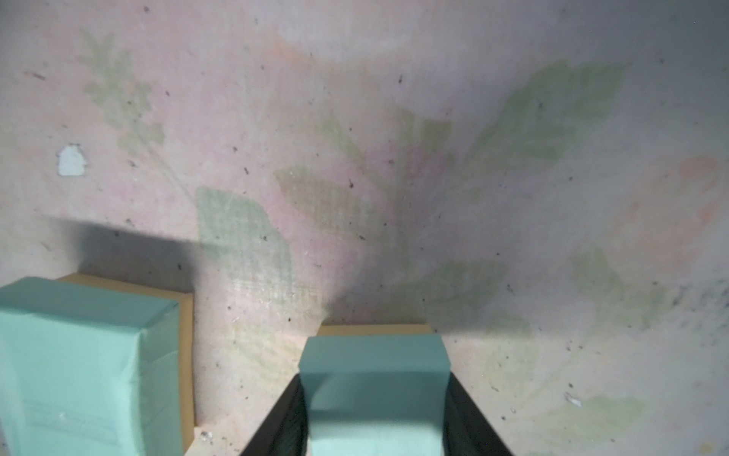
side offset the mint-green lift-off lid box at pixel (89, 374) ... Left by 9.2 cm.
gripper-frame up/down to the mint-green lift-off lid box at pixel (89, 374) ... Up by 1.2 cm.
